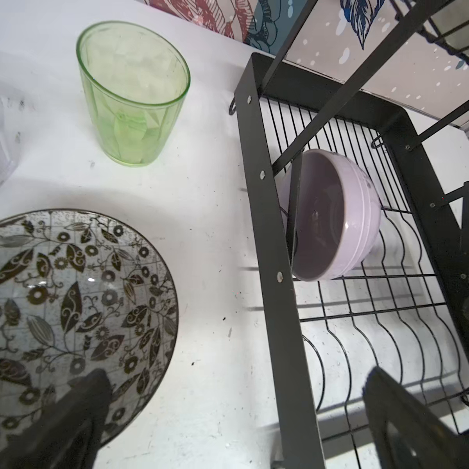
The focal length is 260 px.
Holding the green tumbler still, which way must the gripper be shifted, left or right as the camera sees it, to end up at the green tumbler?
left
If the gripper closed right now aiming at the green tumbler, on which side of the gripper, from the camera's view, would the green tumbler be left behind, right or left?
left
